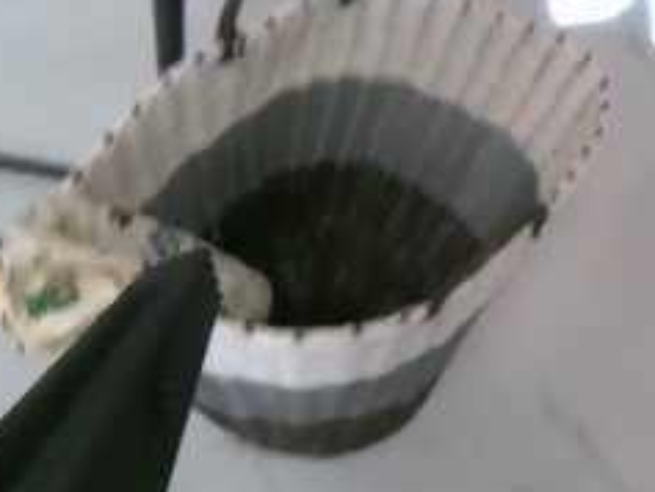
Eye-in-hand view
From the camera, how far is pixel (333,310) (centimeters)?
Approx. 119cm.
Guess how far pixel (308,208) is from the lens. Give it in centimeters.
Approx. 116cm.
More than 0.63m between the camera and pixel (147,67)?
Yep.
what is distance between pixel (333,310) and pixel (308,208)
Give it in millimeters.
Approx. 138mm.
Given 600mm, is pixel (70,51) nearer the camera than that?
Nope.
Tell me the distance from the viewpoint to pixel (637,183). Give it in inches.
Approx. 54in.
